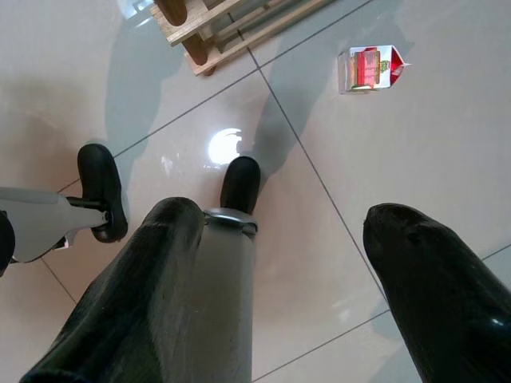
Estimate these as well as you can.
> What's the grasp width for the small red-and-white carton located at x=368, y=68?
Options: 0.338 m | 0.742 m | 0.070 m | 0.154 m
0.070 m
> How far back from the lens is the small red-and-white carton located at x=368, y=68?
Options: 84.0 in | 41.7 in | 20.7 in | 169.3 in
20.7 in
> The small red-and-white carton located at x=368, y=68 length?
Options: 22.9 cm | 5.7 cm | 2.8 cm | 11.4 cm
11.4 cm
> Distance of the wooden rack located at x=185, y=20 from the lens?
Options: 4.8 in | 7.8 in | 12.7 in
12.7 in
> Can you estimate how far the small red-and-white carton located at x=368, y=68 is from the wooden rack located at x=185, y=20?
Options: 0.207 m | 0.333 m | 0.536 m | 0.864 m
0.333 m
